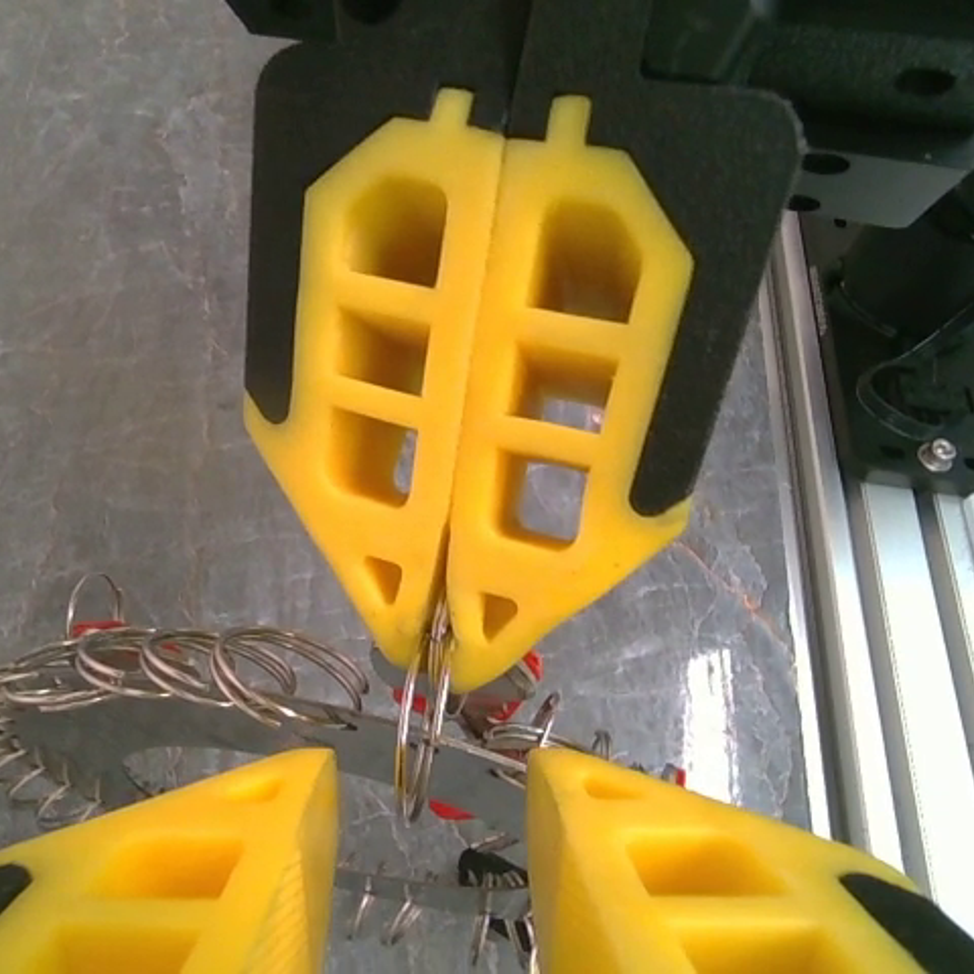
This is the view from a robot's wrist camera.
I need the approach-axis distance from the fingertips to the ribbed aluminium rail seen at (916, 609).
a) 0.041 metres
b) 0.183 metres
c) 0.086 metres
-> b
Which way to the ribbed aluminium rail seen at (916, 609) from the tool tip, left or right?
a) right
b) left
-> a
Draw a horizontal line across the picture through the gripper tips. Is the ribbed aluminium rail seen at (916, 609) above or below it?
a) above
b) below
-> a
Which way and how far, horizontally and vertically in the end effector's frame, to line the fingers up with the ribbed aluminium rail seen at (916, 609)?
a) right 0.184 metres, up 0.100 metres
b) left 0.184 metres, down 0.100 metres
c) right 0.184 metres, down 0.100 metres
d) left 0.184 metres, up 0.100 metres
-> c
